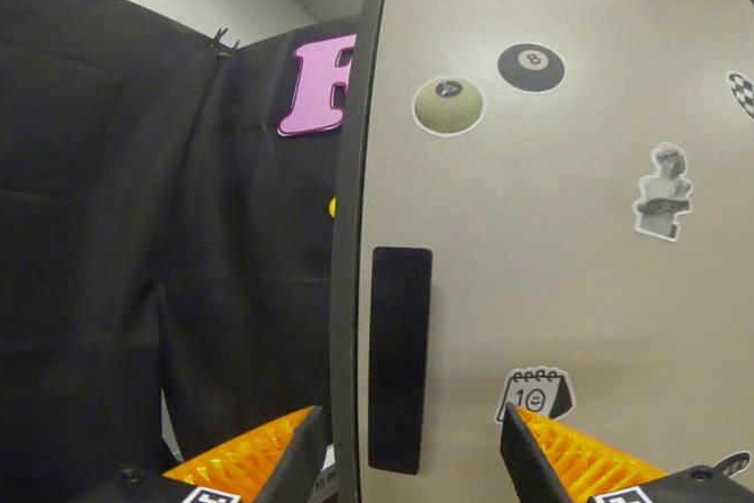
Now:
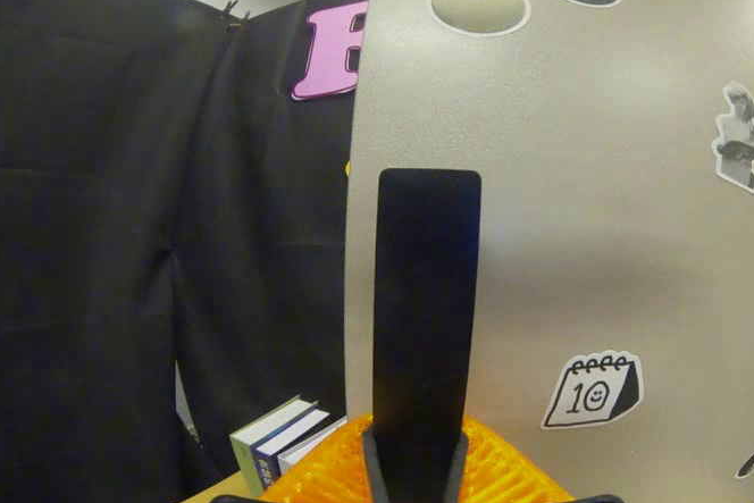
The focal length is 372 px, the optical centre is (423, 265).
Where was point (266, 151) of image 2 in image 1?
[251, 186]
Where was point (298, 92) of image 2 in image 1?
[284, 128]
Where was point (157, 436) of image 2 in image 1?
[143, 460]
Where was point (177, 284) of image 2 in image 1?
[163, 313]
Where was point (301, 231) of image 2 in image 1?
[284, 265]
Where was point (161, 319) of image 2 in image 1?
[148, 347]
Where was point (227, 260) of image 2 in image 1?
[213, 292]
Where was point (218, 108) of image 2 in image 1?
[206, 141]
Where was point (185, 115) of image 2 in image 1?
[174, 146]
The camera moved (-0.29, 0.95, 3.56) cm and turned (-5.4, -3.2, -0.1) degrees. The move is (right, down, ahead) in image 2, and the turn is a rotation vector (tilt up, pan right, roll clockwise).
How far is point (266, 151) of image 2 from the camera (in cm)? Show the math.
Match in image 1: (251, 186)
Lens distortion: too large to triangulate
Depth by eye ≈ 77.5 cm
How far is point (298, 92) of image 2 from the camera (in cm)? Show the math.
Match in image 1: (284, 128)
Lens distortion: too large to triangulate
Depth by eye ≈ 77.6 cm
